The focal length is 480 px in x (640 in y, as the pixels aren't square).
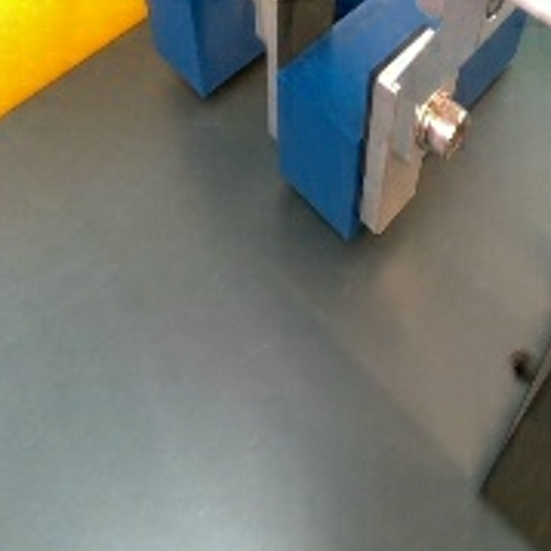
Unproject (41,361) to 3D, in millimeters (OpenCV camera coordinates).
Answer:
(-64, 18, 137)

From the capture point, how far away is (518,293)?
0.136 metres

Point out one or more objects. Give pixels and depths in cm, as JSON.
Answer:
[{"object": "long yellow bar", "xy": [16, 10], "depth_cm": 17.4}]

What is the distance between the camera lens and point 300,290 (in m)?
0.142

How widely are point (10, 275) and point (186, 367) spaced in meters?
0.062

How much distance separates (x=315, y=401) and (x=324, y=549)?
27 mm

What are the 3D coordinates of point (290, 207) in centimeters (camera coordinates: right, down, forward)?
(0.5, -1.7, 15.7)

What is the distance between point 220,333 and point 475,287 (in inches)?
2.94

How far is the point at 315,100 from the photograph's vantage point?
0.135 meters

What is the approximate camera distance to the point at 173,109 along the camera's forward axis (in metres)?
0.183

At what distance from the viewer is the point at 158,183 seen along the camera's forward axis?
0.543 feet

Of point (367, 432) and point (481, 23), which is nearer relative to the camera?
point (481, 23)

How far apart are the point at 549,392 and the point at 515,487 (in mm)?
28

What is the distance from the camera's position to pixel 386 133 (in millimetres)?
120

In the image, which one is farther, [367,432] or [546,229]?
[546,229]

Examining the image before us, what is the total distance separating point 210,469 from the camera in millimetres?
120

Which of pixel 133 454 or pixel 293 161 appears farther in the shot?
pixel 293 161

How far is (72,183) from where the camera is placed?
0.168 meters
